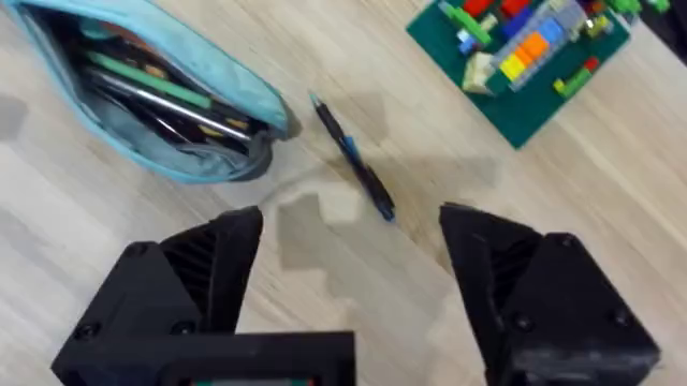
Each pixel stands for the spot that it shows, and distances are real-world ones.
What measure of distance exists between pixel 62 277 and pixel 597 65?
0.550 metres

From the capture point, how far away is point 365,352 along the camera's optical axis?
1.276 ft

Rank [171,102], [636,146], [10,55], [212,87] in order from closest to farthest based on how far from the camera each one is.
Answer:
1. [212,87]
2. [171,102]
3. [10,55]
4. [636,146]

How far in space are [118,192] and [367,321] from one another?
267 mm

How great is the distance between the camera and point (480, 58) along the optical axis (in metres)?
0.347

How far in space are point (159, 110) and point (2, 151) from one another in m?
0.165

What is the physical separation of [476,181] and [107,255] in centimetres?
35.9

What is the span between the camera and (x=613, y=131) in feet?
1.288

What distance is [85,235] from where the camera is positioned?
0.367 m

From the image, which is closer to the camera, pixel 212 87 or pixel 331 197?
pixel 212 87

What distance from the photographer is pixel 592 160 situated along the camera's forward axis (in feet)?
1.290

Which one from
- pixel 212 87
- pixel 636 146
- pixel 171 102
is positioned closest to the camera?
pixel 212 87

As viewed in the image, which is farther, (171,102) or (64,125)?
(64,125)

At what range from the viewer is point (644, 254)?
402 mm

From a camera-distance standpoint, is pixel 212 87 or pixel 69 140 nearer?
pixel 212 87

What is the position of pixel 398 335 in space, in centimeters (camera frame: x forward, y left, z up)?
(39.1, -5.0, -14.7)

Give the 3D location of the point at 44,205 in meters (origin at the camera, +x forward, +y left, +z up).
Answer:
(0.363, 0.282, -0.017)

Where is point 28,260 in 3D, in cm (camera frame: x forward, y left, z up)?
(36.5, 29.8, -6.8)

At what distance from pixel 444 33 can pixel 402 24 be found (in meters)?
0.042

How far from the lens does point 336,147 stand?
0.377 m

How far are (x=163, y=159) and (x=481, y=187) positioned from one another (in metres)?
0.286

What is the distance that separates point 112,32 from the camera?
327mm

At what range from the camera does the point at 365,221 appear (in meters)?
0.383
